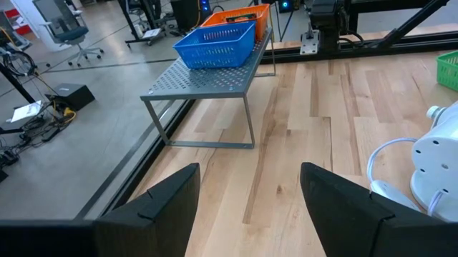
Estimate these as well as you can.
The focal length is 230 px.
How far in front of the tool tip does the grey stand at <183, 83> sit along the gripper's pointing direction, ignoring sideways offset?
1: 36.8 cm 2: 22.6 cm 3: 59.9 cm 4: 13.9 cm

1

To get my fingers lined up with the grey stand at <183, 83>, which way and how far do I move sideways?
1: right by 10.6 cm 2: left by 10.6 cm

2

